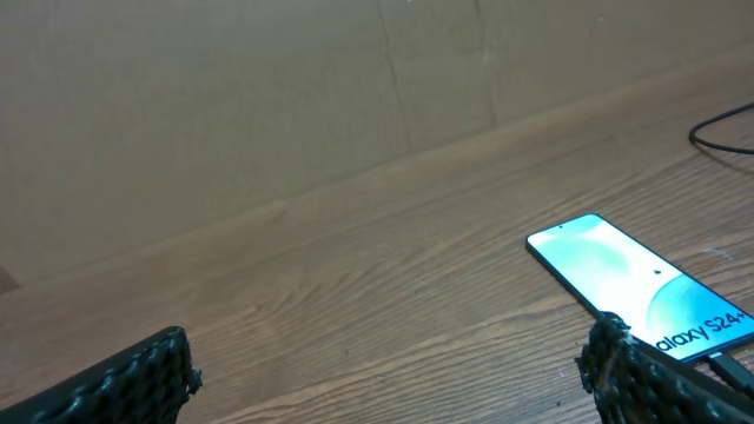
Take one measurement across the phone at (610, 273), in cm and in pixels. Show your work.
Actual size ≈ 15.5 cm
Edges: (544, 230), (724, 348)
Apparent size = √((724 − 544)² + (348 − 230)²) = 215 px
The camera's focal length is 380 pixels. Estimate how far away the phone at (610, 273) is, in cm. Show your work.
Depth = focal length × actual size / apparent size = 380 × 15.5 / 215 = 27.4 cm
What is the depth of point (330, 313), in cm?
35.9
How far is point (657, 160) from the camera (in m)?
0.426
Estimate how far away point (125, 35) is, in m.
0.494
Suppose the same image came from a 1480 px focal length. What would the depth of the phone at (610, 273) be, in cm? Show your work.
Depth = focal length × actual size / apparent size = 1480 × 15.5 / 215 = 106.7 cm
